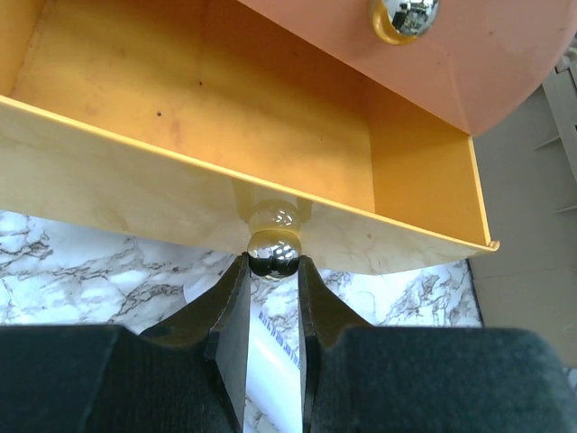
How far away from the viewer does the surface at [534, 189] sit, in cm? Roughly 40.5 cm from the viewpoint.
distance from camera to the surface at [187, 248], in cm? Looks like 26.6 cm.
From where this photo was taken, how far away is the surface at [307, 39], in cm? Around 13.0 cm.
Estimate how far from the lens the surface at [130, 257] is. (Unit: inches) About 9.5 in from the camera.
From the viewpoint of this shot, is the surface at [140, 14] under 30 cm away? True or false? true
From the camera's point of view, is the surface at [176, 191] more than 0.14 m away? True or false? false
